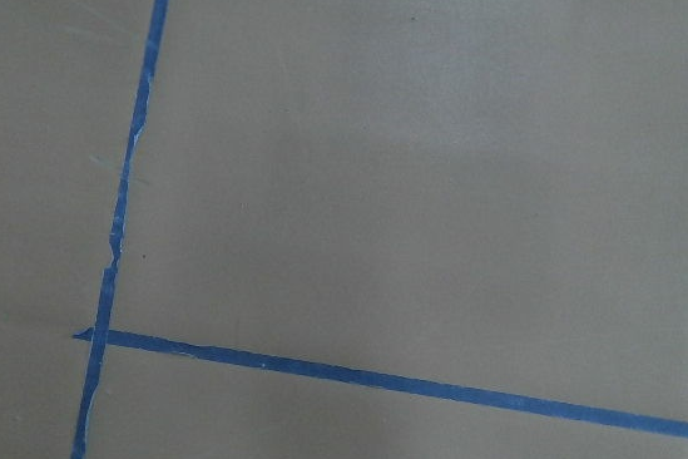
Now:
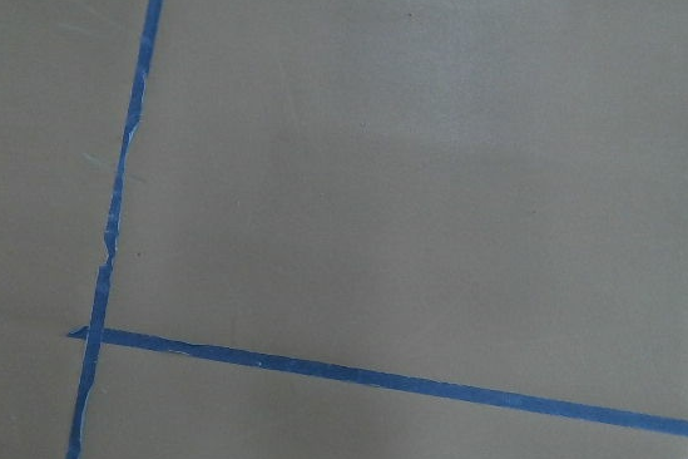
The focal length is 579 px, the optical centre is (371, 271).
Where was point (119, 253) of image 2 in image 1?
[124, 256]
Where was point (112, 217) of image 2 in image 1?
[117, 219]
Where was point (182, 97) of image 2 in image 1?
[186, 100]
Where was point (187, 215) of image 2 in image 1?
[191, 217]
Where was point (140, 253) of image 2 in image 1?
[145, 255]
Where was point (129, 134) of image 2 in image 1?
[134, 137]
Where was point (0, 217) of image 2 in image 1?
[6, 219]
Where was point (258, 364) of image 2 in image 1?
[262, 365]
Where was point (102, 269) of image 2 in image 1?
[107, 270]
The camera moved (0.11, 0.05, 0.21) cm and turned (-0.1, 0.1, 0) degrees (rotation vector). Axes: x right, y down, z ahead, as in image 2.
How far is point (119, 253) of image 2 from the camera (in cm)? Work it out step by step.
Match in image 1: (124, 256)
Lens distortion: small
Without the rotation = (124, 256) rotated by (0.1, -0.1, 0) degrees = (123, 255)
Shift in x = 123 - 119 = 4 px, too small to triangulate
Estimated depth ≈ 39.0 cm
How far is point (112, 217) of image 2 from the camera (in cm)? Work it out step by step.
Match in image 1: (117, 219)
Lens distortion: small
Without the rotation = (117, 219) rotated by (0.1, -0.1, 0) degrees = (116, 218)
Shift in x = 116 - 112 = 4 px, too small to triangulate
Estimated depth ≈ 39.1 cm
